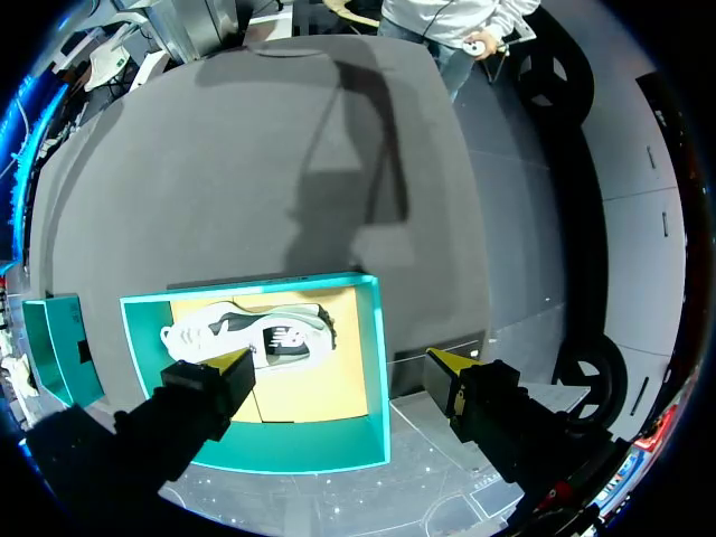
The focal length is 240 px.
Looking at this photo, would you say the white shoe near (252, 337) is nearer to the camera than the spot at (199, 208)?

yes

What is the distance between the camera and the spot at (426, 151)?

421 mm

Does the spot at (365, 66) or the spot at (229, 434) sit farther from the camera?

the spot at (365, 66)

